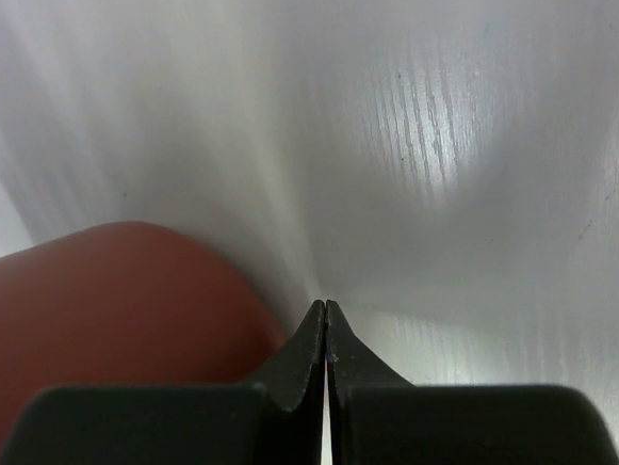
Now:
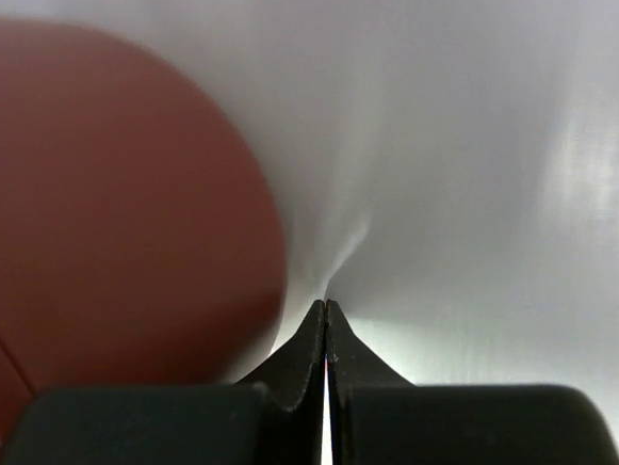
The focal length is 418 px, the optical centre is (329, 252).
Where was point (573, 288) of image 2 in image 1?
[535, 207]
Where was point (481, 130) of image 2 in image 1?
[408, 48]
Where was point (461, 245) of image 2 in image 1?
[414, 177]
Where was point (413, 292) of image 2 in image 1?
[378, 236]
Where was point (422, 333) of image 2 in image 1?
[394, 280]
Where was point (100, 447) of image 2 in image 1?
on the gripper
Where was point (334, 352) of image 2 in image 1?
on the gripper
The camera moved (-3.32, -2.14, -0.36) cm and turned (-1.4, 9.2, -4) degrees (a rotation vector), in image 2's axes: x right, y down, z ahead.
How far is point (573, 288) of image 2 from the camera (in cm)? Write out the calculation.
In image 1: (535, 207)
Lens distortion: small
Corrected for the turn = (535, 207) rotated by (1.4, -9.2, 4) degrees = (460, 211)
Parallax in x = 460 - 573 = -113 px
Pixels from centre = 460 - 329 = 131 px
Depth = (focal length * move right - pixels from centre * move ahead) / parallax = (418 * (-3.32) - 131 * (-0.36)) / (-113) = (-1387.76 - (-47.16)) / (-113) = -1340.6 / (-113) = 11.9 cm
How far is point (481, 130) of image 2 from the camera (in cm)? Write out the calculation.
In image 1: (408, 48)
Lens distortion: small
Corrected for the turn = (408, 48) rotated by (1.4, -9.2, 4) degrees = (355, 43)
Parallax in x = 355 - 481 = -126 px
Pixels from centre = 355 - 329 = 26 px
Depth = (focal length * move right - pixels from centre * move ahead) / parallax = (418 * (-3.32) - 26 * (-0.36)) / (-126) = (-1387.76 - (-9.36)) / (-126) = -1378.4 / (-126) = 10.9 cm
